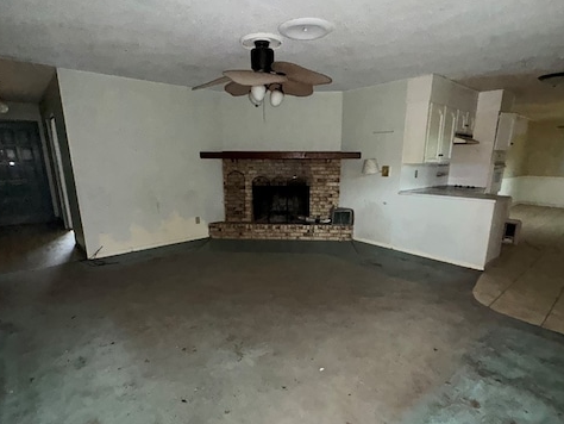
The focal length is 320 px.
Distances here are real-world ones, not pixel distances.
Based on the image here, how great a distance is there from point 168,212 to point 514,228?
17.2 ft

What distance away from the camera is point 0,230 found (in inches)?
239

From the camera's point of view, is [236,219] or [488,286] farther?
[236,219]

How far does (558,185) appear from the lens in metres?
8.06

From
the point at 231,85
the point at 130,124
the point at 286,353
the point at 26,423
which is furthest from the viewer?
the point at 130,124

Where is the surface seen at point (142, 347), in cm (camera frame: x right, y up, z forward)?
(-103, -100, 233)

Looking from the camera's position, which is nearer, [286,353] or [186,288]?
[286,353]

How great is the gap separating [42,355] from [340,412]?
2.09m

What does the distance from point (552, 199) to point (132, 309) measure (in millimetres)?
9954

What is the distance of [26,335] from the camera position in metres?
2.51

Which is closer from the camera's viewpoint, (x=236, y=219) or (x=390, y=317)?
(x=390, y=317)

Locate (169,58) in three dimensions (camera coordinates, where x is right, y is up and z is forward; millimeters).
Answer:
(-1161, 1574, 3489)

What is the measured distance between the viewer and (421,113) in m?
4.27

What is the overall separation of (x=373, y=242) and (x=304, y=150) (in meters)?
1.87

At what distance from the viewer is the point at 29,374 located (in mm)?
2057

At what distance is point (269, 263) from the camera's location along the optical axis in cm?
413

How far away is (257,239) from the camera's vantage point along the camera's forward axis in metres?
5.31

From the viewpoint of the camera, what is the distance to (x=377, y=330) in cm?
251

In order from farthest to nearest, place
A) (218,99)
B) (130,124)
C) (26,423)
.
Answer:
1. (218,99)
2. (130,124)
3. (26,423)

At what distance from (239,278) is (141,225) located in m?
1.98

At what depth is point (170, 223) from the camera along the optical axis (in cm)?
505

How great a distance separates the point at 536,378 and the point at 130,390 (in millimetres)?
2531

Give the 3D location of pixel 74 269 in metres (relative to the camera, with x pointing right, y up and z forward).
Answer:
(-2.52, -0.71, 3.93)
